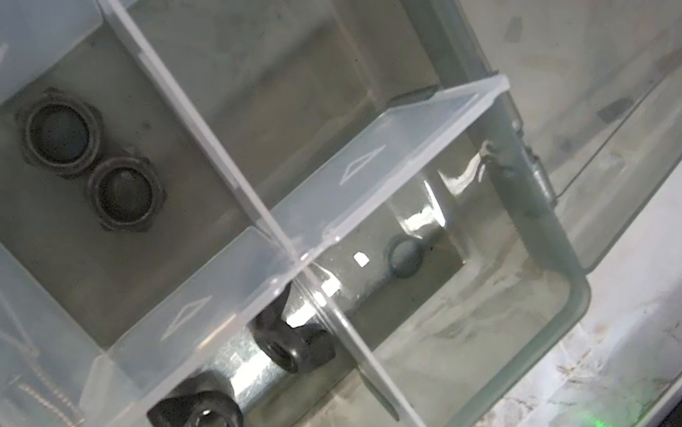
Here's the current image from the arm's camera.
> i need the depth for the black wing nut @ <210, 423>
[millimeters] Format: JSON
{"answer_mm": 135}
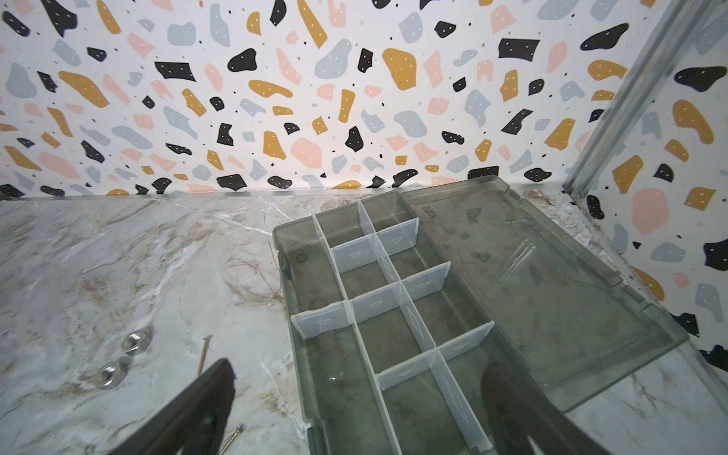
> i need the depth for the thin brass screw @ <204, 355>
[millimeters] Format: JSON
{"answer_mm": 301}
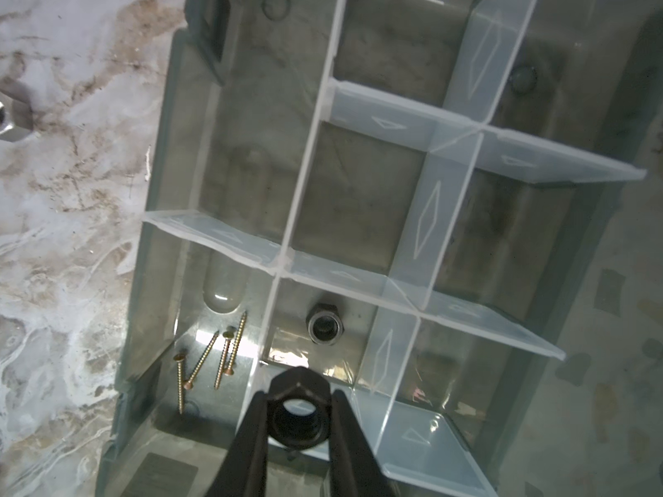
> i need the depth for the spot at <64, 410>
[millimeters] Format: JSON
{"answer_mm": 177}
